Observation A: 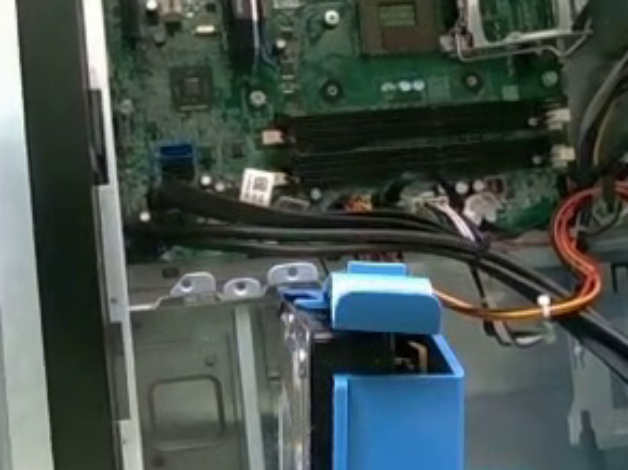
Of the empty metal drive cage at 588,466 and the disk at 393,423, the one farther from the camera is the empty metal drive cage.
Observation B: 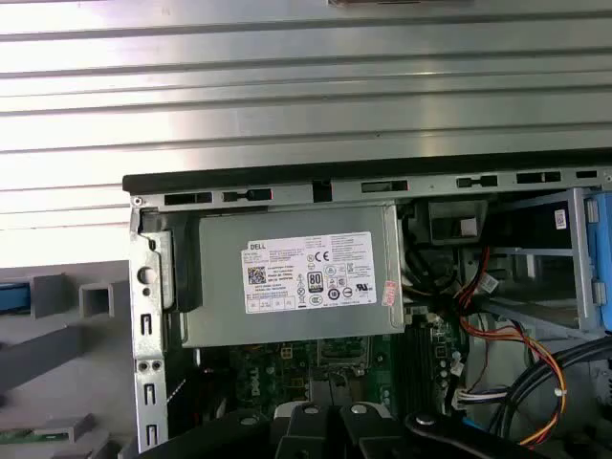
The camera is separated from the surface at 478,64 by 39.0cm.
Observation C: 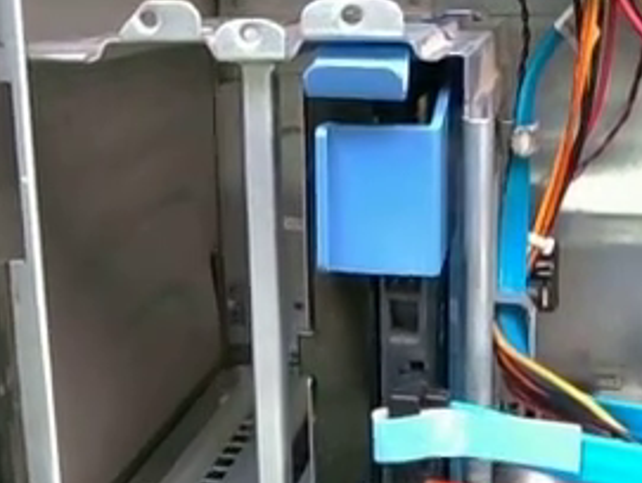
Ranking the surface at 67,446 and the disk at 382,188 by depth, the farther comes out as the surface at 67,446.
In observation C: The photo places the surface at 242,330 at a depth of 34.0cm.
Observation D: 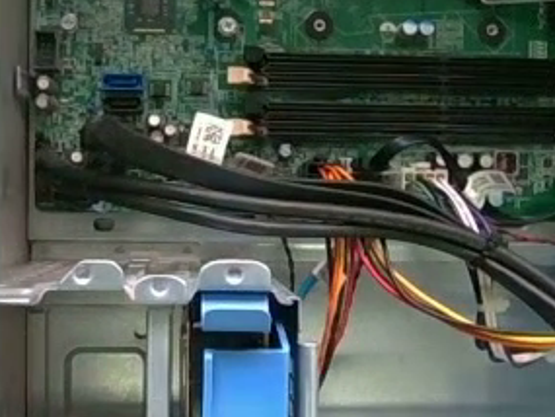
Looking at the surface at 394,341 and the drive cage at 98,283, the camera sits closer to the drive cage at 98,283.
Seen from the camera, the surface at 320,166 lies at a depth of 30.7cm.
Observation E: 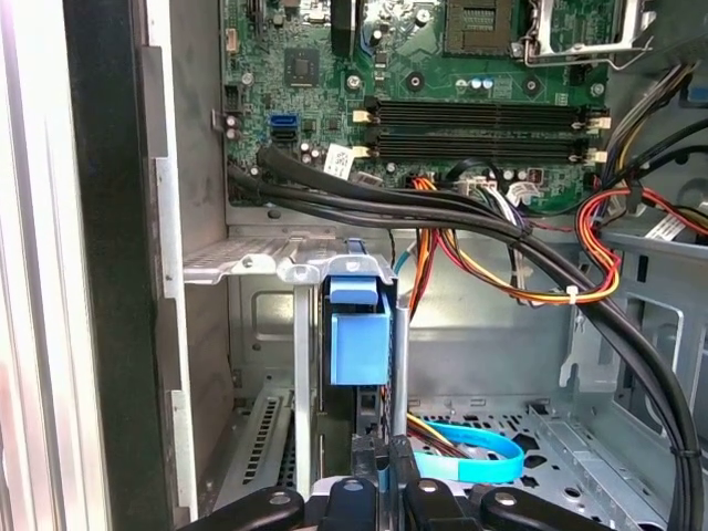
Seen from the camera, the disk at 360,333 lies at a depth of 15.8cm.
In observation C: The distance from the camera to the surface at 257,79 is 16.3cm.
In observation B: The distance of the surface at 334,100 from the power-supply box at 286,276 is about 23.4cm.
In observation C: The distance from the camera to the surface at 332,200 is 16.3cm.
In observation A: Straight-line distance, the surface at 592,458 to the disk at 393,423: 36.6cm.
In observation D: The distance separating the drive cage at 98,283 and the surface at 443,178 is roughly 17.3cm.
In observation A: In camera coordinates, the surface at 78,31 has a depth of 27.4cm.
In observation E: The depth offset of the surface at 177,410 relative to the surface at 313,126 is -12.8cm.
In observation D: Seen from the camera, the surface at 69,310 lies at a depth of 33.4cm.
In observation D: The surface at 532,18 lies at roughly 34.4cm from the camera.
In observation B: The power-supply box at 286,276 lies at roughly 22.2cm from the camera.
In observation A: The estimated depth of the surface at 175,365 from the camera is 43.7cm.
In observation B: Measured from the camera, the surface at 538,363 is 30.0cm away.
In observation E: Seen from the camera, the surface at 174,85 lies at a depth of 20.2cm.
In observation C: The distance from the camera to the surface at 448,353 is 17.9cm.
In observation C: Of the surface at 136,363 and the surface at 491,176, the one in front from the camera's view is the surface at 491,176.
